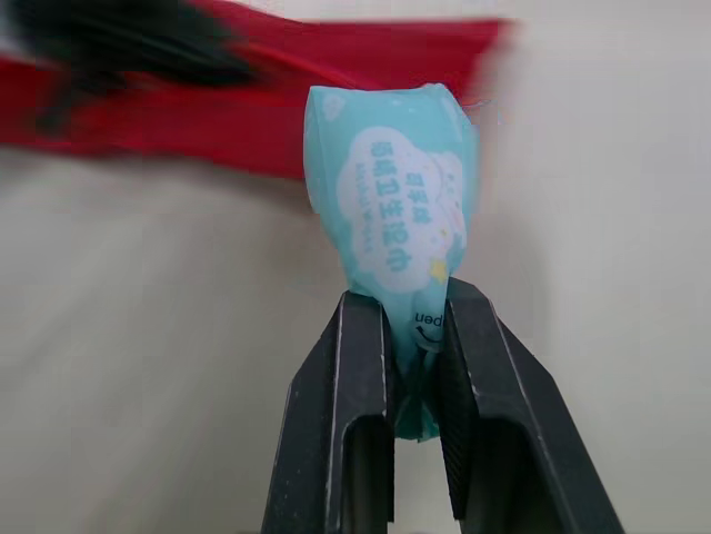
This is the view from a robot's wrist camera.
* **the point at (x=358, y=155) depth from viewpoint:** 3.5 in
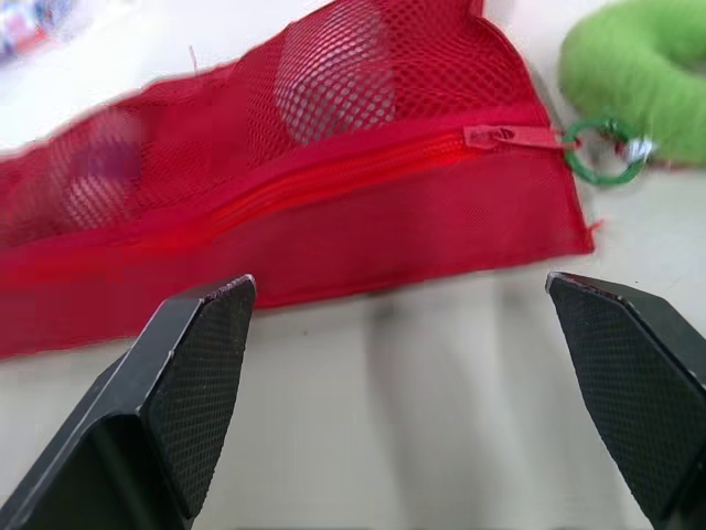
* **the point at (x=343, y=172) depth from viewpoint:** 4.9 in
